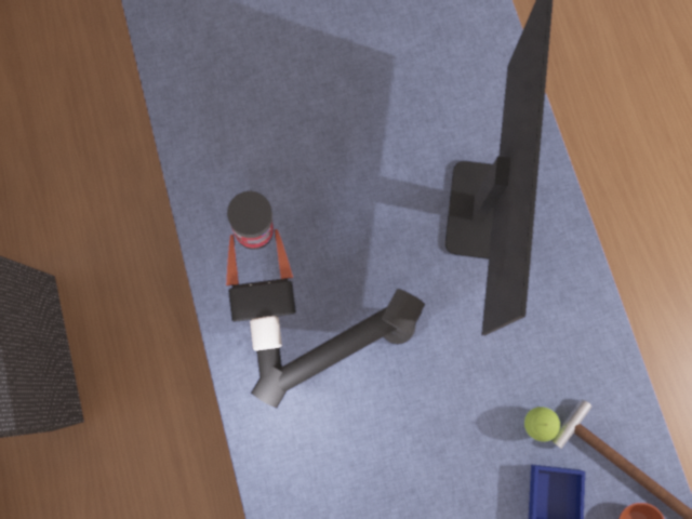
the bottle near (251, 220) depth from viewpoint = 1.2 metres
the point at (613, 137) depth from viewpoint = 2.3 metres
true distance the hammer near (615, 457) to the point at (225, 35) = 1.3 metres
the point at (125, 505) distance to camera = 2.1 metres
the monitor near (506, 183) depth (from camera) = 1.3 metres
the hammer near (615, 457) camera depth = 1.4 metres
the point at (492, 231) or the point at (225, 35) farther away = the point at (225, 35)
